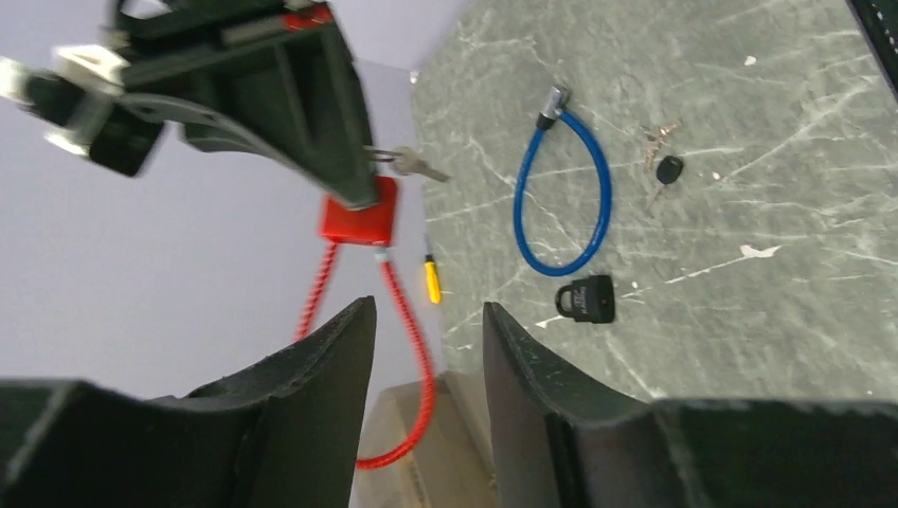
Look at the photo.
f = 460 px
width across the small black padlock:
5.1 centimetres
Euclidean distance the small black padlock at pixel (585, 298) to the small metal key at pixel (668, 171):
16.9 centimetres
